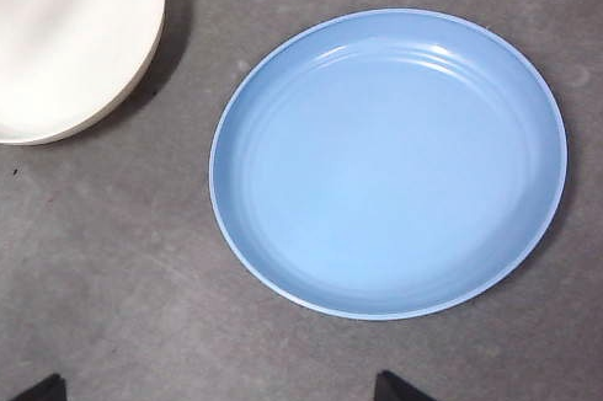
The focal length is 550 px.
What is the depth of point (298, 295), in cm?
31.9
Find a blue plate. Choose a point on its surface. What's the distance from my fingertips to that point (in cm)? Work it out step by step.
Where the fingertips would meet: at (224, 391), depth ~ 12.3 cm
Blue plate: at (389, 162), depth ~ 34.4 cm
Ahead = object depth - fingertip depth = 34.4 - 12.3 = 22.1 cm
Right of the fingertips ~ 10.4 cm
Down from the fingertips ~ -8.9 cm
Total distance = sqrt(ahead**2 + right**2 + down**2) = sqrt(22.1**2 + 10.4**2 + (-8.9)**2) = 26.0 cm
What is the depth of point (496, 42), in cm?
32.8
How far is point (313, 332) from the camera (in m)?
0.328
